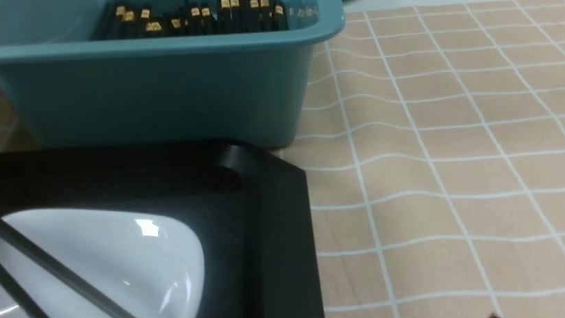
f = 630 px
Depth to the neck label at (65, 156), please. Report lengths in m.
I'd need a view that shows the neck label, and this one doesn't.

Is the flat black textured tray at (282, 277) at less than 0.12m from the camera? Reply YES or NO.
NO.

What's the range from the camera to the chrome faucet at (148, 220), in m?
I don't see the chrome faucet anywhere in the frame.

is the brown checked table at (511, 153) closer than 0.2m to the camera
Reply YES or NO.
NO.

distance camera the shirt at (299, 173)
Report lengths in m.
I don't see the shirt anywhere in the frame.

